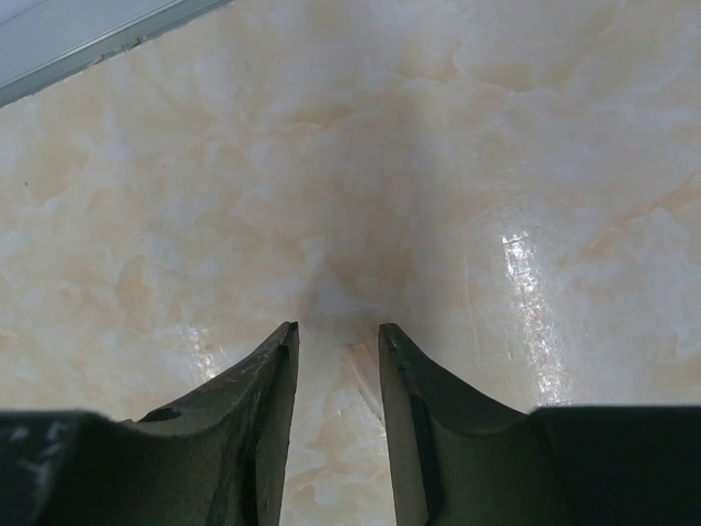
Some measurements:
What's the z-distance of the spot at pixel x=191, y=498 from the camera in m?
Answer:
approximately 0.049 m
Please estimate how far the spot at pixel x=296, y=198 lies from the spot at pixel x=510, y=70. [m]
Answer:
approximately 0.078 m
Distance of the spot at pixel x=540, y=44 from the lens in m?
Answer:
approximately 0.124 m
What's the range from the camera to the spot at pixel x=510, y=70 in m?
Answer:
approximately 0.127 m
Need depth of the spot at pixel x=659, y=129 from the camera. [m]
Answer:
approximately 0.124 m
